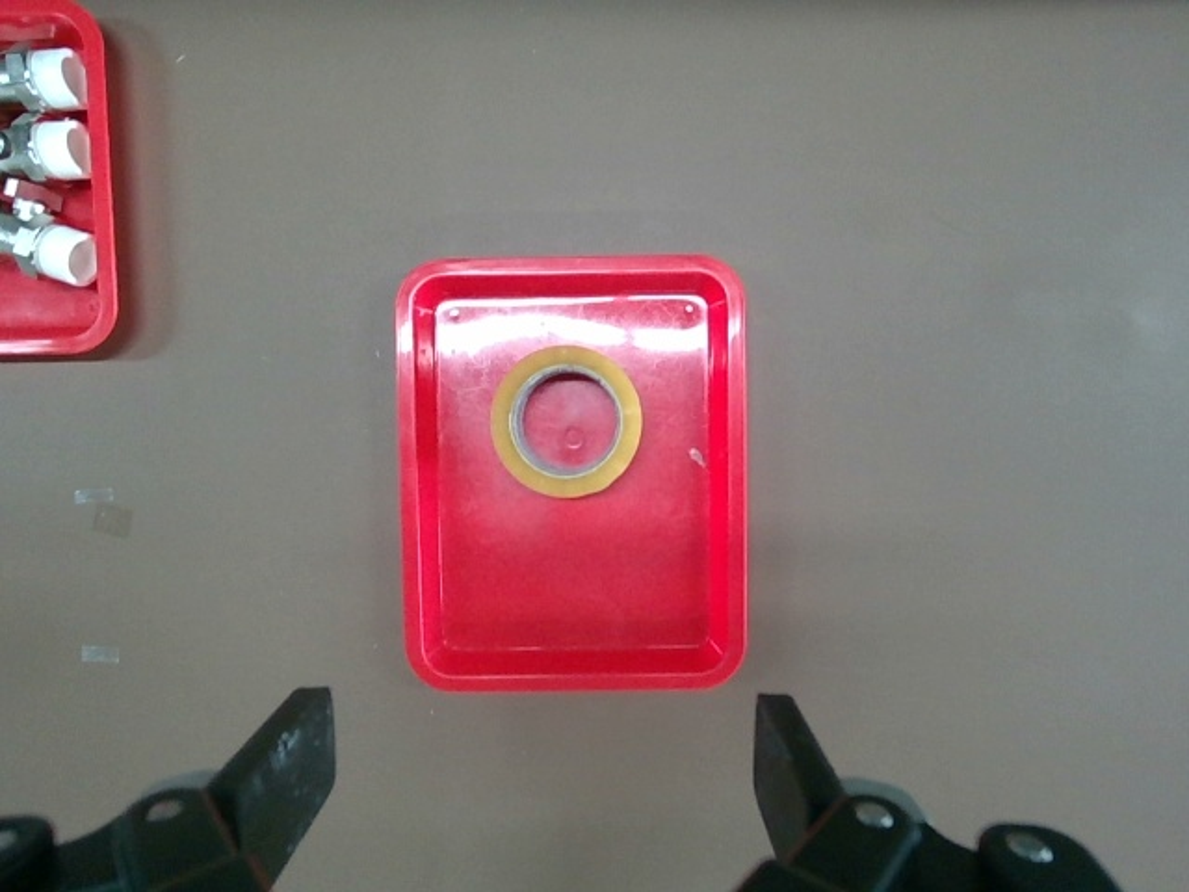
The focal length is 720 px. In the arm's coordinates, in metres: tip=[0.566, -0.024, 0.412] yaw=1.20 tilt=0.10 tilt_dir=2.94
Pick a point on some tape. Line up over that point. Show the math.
Tape: pixel (547, 363)
Where the gripper would land: (590, 511)
Gap right in the picture: about -0.032 m
Gap up in the picture: about 0.117 m
Picture right, in the arm's axes = (cos(yaw), sin(yaw)) = (cos(1.20), sin(1.20)) = (0.362, 0.932)
Picture up, in the arm's axes = (-sin(yaw), cos(yaw)) = (-0.932, 0.362)
Move = gap right * picture right + gap up * picture up = -0.032 * (0.362, 0.932) + 0.117 * (-0.932, 0.362) = (-0.121, 0.013) m
Target = tip + move = (0.566, -0.024) + (-0.121, 0.013) = (0.445, -0.011) m
Distance to move = sqrt((-0.121)^2 + 0.013^2) = 0.122 m
Lined up before moving (within 0.02 m)? 0.122 >= 0.02, so no
